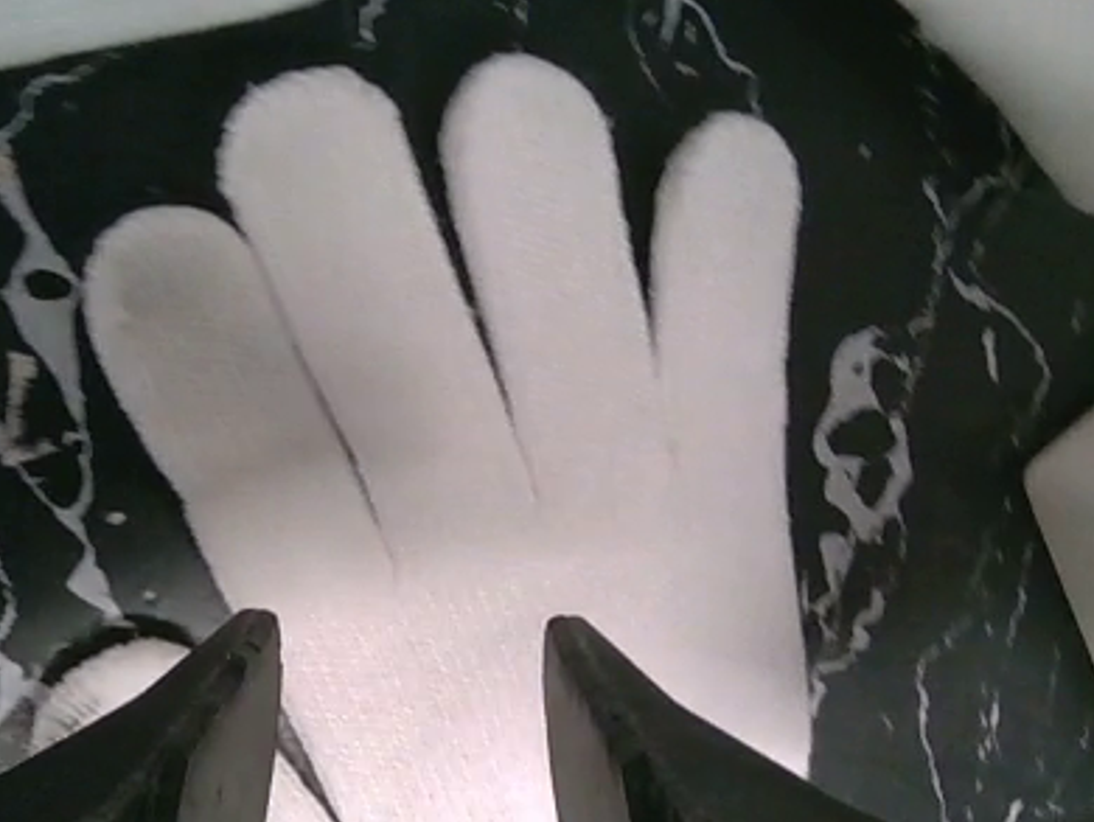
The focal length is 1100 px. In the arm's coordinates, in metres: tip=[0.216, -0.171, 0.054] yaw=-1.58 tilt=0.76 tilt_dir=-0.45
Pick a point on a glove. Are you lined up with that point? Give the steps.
Glove: at (416, 489)
Spot straight below the gripper: (327, 569)
Offset right in the picture ≈ 0.016 m
Offset up in the picture ≈ 0.012 m
Picture right, in the arm's axes = (cos(yaw), sin(yaw)) = (cos(-1.58), sin(-1.58)) = (-0.009, -1.000)
Picture up, in the arm's axes = (-sin(yaw), cos(yaw)) = (1.000, -0.009)
Move = offset right × picture right + offset up × picture up = 0.016 × (-0.009, -1.000) + 0.012 × (1.000, -0.009) = (0.012, -0.016) m
Target = tip + move = (0.216, -0.171) + (0.012, -0.016) = (0.228, -0.187) m
Distance to move = √(0.012² + (-0.016)²) = 0.02000 m
Lined up (within 0.02 m)? 0.02000 ≥ 0.02, so no
